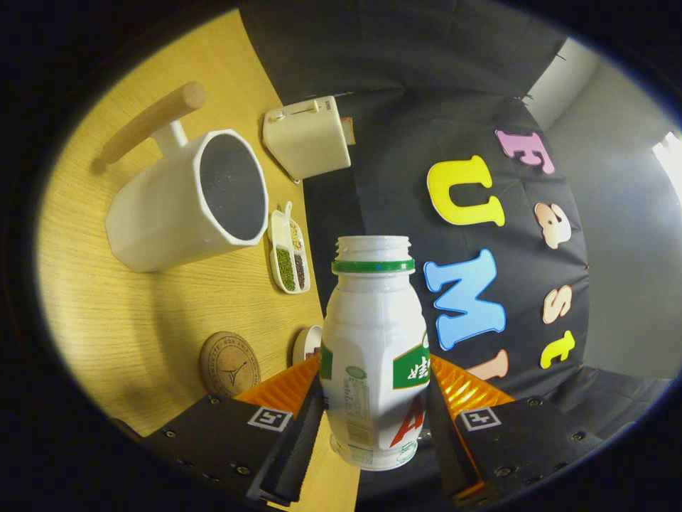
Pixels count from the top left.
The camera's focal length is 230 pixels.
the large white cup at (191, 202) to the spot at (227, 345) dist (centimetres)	16.0
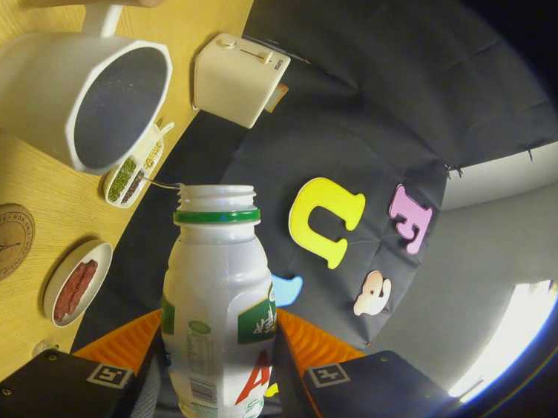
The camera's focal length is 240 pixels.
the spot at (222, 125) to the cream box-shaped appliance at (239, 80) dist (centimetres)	33.8
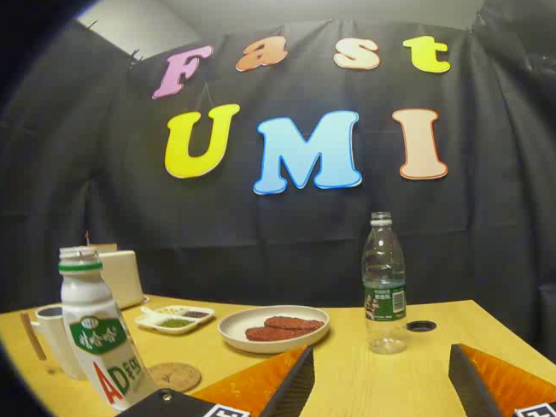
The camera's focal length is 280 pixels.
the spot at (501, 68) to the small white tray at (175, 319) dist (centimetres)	127.1
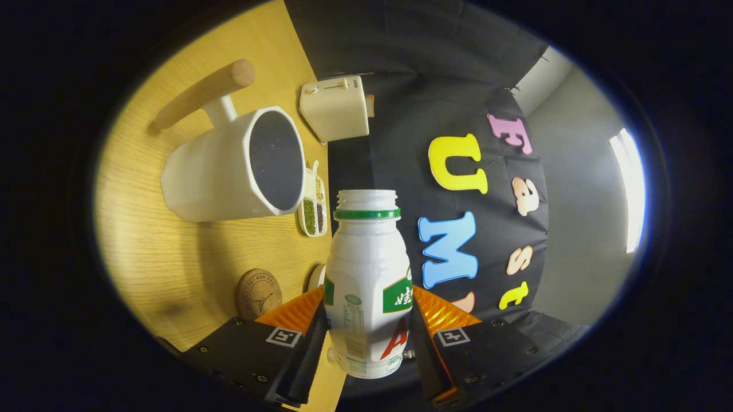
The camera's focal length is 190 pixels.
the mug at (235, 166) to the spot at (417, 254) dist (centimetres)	68.5
